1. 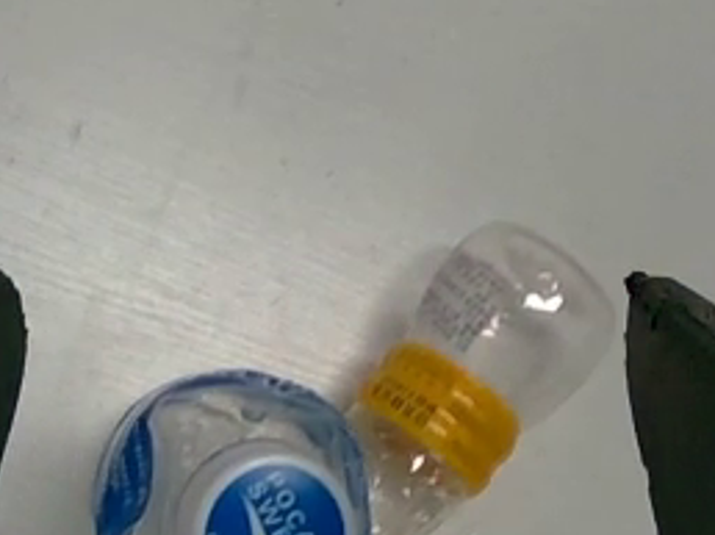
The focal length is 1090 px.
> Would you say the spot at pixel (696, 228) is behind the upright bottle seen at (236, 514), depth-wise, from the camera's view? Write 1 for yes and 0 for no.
1
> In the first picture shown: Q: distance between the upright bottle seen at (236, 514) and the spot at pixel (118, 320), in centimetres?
21.6 cm
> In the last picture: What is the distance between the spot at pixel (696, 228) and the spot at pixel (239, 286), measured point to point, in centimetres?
20.1 cm
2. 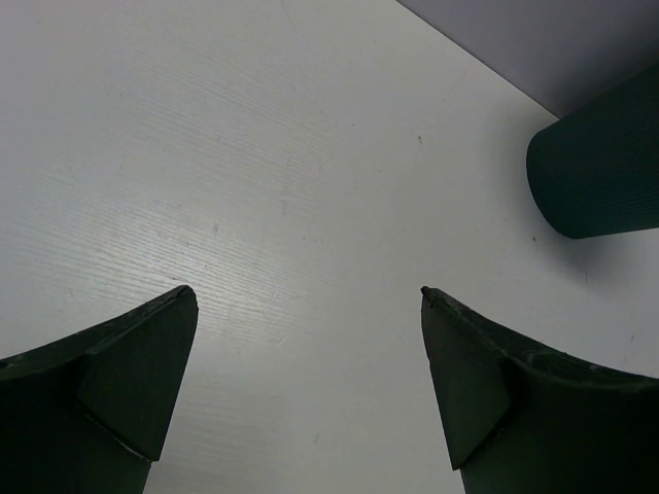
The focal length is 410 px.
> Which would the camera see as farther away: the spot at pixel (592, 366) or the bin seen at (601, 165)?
The bin seen at (601, 165)
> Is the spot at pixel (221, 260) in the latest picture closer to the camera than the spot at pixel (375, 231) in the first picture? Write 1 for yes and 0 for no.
1
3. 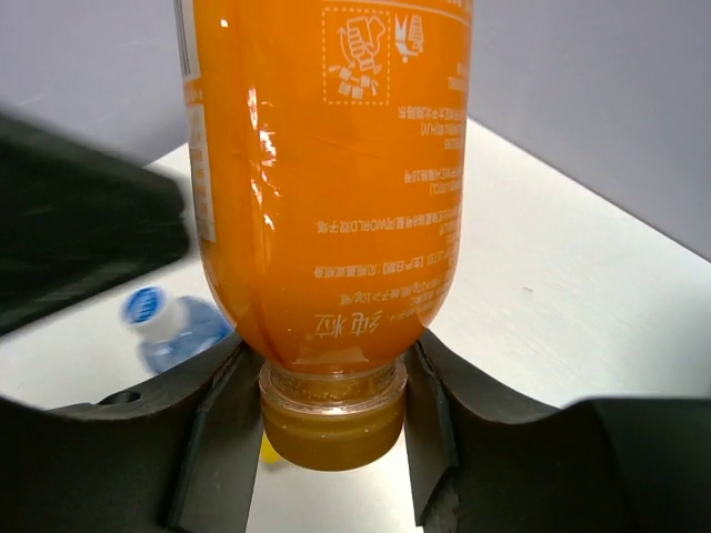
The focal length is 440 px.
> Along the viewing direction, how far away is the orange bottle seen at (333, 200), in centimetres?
8.1 cm
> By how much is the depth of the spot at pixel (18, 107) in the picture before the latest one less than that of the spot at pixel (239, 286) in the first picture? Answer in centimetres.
13.0 cm
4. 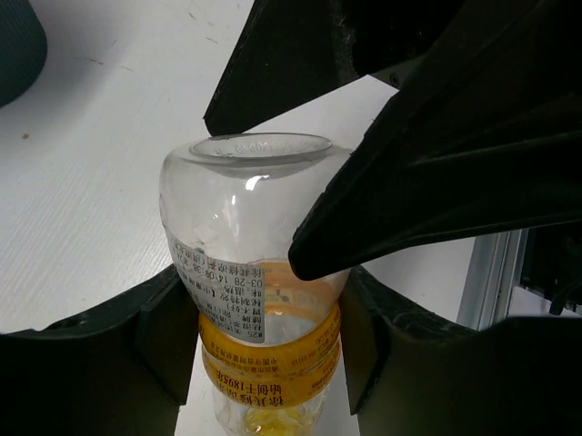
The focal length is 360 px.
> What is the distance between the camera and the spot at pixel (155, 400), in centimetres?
9.0 cm
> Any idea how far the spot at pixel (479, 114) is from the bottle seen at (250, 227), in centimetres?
5.8 cm
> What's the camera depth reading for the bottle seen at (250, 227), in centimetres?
9.4 cm
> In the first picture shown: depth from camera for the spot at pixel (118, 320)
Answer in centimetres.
39.5 cm
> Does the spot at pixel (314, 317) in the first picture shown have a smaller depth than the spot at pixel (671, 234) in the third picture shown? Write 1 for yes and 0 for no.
1
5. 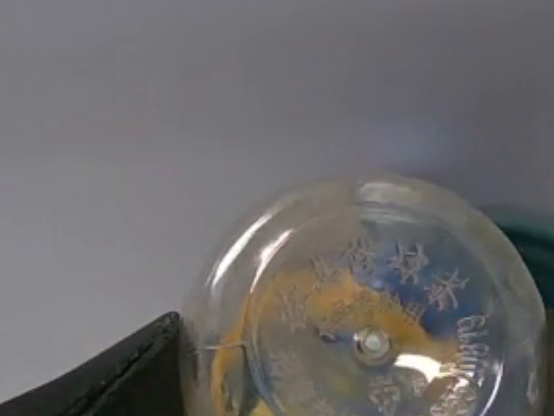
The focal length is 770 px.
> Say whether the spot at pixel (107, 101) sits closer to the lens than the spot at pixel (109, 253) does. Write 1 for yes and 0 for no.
1
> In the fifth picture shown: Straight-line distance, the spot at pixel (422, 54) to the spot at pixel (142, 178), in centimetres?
18.6 cm
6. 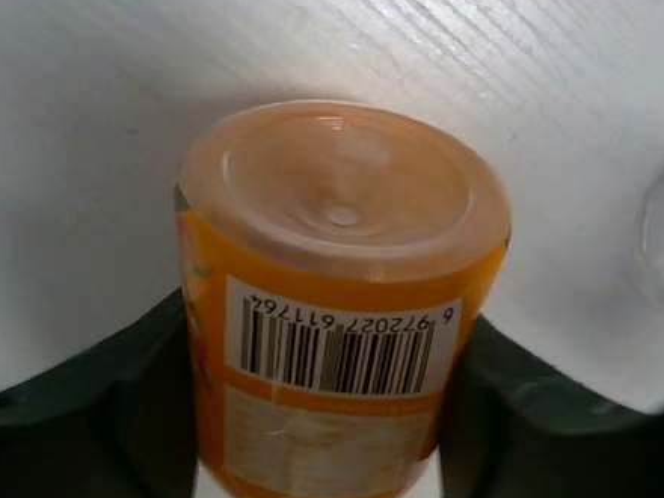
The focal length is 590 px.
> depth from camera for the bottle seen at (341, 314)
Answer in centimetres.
9.1 cm
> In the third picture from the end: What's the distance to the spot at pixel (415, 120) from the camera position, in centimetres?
6.9 cm
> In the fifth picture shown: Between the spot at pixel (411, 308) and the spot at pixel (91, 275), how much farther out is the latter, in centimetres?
40.5 cm
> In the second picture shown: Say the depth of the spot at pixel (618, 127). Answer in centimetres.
43.6 cm
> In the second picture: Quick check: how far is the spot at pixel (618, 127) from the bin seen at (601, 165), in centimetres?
4.2 cm
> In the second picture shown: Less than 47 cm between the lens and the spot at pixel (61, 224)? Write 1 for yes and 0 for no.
1
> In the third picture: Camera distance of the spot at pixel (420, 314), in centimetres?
9.9 cm
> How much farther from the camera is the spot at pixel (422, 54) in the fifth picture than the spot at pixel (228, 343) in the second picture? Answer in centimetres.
5.8 cm
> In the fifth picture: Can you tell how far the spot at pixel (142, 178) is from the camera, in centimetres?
46.9 cm
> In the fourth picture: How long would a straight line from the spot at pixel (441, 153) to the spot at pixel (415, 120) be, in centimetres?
1.2 cm
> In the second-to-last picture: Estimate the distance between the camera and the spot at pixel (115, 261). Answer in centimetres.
52.2 cm
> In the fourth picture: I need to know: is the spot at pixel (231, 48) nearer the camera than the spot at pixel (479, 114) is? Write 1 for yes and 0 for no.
0
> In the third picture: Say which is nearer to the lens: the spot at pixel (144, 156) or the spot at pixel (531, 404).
The spot at pixel (531, 404)
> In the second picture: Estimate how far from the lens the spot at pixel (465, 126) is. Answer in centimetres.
49.9 cm
